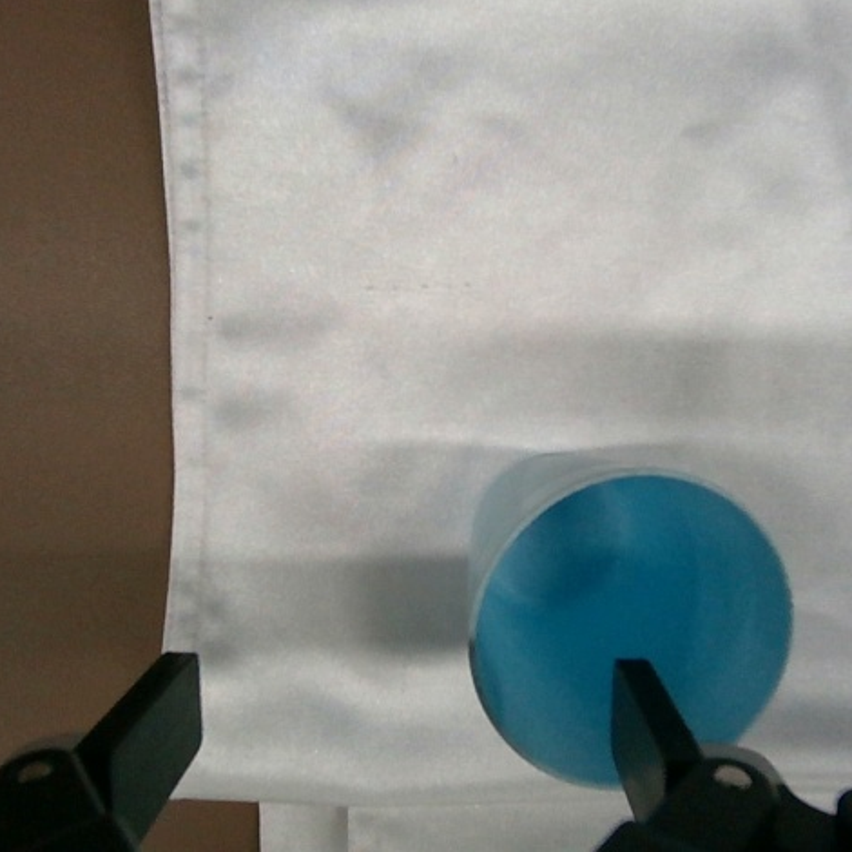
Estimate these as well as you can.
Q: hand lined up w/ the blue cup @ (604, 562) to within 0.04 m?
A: no
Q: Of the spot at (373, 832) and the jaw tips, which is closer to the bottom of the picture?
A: The spot at (373, 832) is nearer the bottom of the picture than the jaw tips.
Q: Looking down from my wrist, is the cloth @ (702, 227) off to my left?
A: no
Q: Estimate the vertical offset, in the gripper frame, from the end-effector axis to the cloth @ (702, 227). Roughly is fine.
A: Nudge it 0.12 m up.
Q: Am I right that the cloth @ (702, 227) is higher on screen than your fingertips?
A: Yes.
